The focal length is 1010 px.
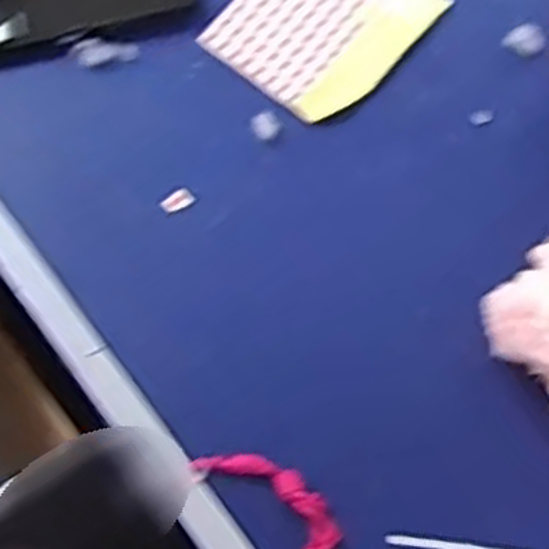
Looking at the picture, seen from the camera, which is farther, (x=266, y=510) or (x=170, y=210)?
(x=170, y=210)

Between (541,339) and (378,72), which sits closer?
(541,339)

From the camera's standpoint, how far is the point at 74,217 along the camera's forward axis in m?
0.562

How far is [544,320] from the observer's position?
1.591 feet

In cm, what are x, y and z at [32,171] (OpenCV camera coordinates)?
(-13.5, -5.7, 56.9)

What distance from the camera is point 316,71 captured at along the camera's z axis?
23.75 inches

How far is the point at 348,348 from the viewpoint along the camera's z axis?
0.550 meters

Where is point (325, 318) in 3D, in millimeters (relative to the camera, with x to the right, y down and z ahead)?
(28, 25, 554)

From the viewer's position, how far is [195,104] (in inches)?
23.11

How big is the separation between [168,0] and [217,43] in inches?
1.47

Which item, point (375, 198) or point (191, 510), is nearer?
point (191, 510)

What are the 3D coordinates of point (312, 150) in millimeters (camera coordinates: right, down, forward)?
(22, -71, 583)

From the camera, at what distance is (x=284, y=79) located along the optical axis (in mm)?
601

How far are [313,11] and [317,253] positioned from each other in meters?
0.155

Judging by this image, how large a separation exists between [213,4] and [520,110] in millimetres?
194

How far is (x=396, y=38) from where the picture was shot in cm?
60.7

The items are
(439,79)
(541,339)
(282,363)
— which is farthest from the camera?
(439,79)

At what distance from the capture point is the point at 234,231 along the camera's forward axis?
56.4 cm

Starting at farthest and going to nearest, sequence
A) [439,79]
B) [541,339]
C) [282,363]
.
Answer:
[439,79]
[282,363]
[541,339]

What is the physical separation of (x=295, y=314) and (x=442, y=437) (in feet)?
0.341

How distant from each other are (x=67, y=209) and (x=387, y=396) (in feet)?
0.671

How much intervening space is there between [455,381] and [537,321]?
75 mm

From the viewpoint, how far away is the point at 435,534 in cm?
50.5
